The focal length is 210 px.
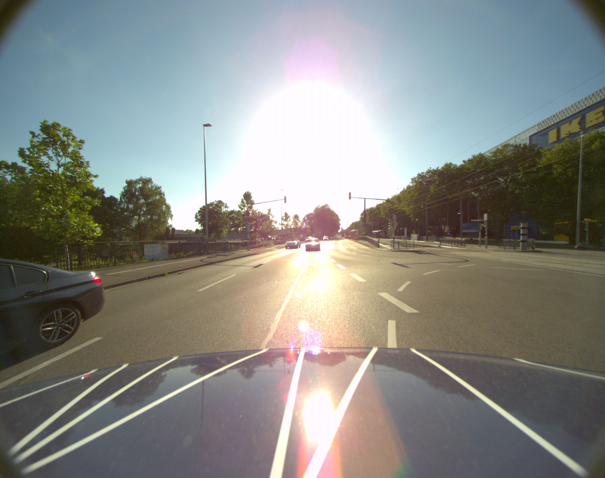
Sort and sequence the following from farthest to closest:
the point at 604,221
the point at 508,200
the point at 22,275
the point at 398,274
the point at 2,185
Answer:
the point at 508,200
the point at 604,221
the point at 2,185
the point at 398,274
the point at 22,275

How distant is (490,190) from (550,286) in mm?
47653

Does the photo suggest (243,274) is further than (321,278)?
Yes

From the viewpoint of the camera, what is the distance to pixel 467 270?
9714mm

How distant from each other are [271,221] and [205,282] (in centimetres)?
3640

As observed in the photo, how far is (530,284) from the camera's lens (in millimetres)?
6993

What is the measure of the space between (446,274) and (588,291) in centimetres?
355

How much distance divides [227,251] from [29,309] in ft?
72.8

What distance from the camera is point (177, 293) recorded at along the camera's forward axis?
685 cm

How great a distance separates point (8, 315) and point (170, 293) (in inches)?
168

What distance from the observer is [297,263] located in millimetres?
13429

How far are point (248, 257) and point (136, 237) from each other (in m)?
35.2

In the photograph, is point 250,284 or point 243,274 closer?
point 250,284

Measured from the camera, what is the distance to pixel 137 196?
42949mm

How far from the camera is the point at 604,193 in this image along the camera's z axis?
90.3ft

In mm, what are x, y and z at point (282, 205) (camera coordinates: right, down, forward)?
(-4927, -8196, 48329)

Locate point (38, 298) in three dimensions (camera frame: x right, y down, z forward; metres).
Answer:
(-3.87, 0.84, 3.10)

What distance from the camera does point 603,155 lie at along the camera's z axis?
1138 inches

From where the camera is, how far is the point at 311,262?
46.4 feet

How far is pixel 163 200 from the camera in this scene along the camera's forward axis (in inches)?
1698

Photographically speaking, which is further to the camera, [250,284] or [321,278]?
[321,278]

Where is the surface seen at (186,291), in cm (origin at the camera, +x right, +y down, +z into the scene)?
(-386, 165, 701)

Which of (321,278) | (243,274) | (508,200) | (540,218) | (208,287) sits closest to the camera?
(208,287)
